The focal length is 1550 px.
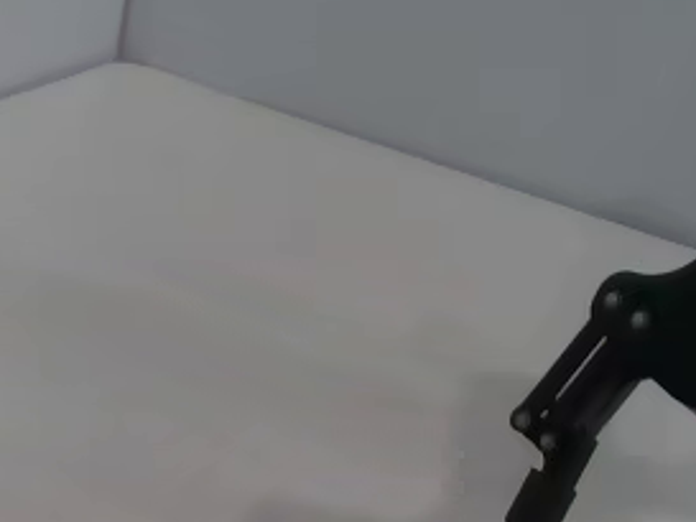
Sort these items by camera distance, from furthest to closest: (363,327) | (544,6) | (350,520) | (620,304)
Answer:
(544,6)
(363,327)
(350,520)
(620,304)

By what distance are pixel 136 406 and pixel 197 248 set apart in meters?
0.17

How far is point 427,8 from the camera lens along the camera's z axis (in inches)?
35.25

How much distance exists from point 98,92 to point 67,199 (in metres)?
0.17

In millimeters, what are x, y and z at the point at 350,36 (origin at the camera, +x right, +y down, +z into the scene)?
(1, -130, 915)

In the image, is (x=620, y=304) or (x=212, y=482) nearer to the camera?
(x=620, y=304)

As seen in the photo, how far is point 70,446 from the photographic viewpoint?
52.7 centimetres

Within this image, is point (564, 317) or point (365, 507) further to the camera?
point (564, 317)

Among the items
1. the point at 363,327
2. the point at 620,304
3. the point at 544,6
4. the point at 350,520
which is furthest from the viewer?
the point at 544,6

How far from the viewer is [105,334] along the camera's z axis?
0.61 m

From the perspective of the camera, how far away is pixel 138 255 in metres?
0.69

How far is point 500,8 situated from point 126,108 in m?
0.22

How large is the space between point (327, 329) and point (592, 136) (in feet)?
0.93

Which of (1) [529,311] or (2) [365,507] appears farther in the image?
(1) [529,311]

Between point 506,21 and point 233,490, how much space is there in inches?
17.07

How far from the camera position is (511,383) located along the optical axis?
66.4 centimetres

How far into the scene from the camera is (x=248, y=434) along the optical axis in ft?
1.86

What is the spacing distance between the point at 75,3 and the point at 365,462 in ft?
1.39

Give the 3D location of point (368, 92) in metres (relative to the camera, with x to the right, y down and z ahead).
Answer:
(0.012, -0.098, 0.923)

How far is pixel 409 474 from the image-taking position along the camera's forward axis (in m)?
0.57

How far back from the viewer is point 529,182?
91.1cm

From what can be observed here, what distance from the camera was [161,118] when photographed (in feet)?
2.89

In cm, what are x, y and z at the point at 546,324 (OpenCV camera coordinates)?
(9.4, 3.0, 73.6)
